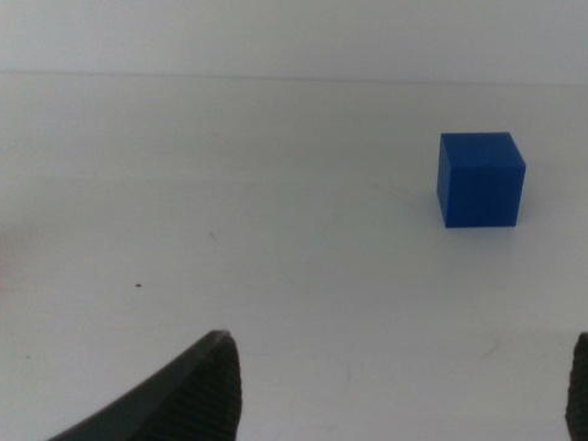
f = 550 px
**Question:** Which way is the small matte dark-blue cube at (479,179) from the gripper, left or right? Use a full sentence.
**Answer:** The side of the gripper that the small matte dark-blue cube at (479,179) is on is the right.

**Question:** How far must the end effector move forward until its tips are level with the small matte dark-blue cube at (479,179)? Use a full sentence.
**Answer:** Looking down the gripper's axis, the fingertips are behind the small matte dark-blue cube at (479,179) by 26.3 centimetres.

